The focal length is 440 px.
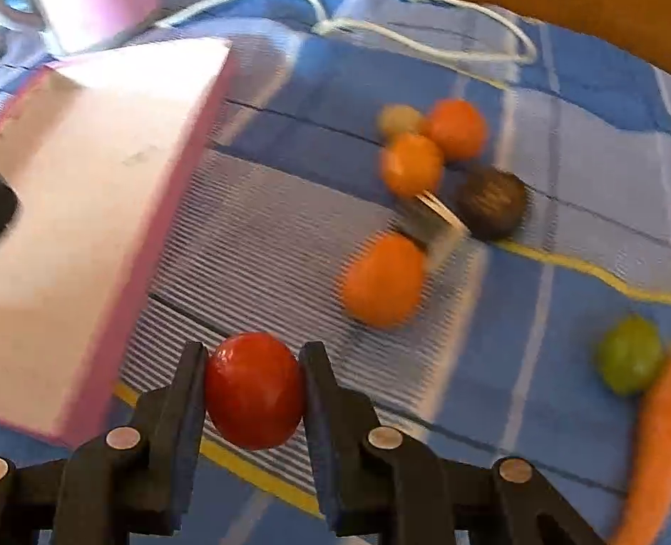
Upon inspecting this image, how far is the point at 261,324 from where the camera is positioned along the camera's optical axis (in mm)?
189

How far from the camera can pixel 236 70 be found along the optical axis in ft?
1.00

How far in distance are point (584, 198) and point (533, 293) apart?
85 millimetres

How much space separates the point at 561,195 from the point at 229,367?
0.22 meters

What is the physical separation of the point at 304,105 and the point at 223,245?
12.8 cm

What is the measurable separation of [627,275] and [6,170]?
0.41 meters

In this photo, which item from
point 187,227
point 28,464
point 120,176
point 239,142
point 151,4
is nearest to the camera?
point 28,464

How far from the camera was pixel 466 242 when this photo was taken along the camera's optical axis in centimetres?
21.9

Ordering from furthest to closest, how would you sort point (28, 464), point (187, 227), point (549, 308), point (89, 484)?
point (187, 227) > point (549, 308) > point (28, 464) > point (89, 484)

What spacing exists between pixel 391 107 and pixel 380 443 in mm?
222

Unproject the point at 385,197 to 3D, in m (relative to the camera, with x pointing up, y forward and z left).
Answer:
(0.040, 0.237, -0.028)

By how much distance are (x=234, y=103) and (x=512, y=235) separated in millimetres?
204

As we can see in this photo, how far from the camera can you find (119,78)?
12.09 inches

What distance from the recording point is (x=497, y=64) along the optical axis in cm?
30.2

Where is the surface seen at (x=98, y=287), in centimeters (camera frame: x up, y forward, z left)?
(-0.9, 19.4, 11.6)

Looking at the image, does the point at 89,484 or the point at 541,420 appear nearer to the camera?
the point at 89,484

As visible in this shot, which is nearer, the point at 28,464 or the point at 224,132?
the point at 28,464

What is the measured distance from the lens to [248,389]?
3.98 inches

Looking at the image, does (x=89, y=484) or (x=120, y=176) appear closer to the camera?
(x=89, y=484)

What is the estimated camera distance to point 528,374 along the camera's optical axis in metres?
0.17

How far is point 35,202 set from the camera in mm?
230

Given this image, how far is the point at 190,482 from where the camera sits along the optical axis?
0.08 m

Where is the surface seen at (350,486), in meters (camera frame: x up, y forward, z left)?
(-0.038, 0.072, -0.004)
